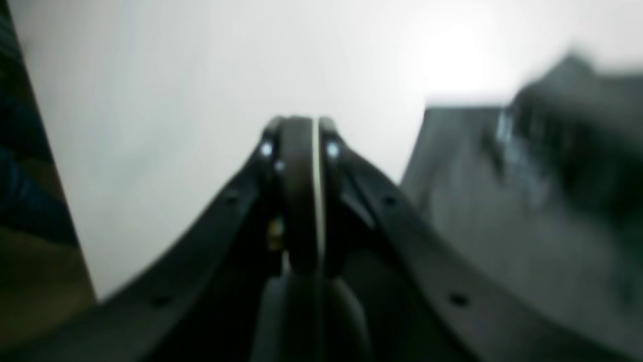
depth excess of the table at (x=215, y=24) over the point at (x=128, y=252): 4 cm.
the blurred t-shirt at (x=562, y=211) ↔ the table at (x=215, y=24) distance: 25 cm.
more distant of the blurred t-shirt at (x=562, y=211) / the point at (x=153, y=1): The point at (x=153, y=1).
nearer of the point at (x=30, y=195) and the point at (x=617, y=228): The point at (x=617, y=228).
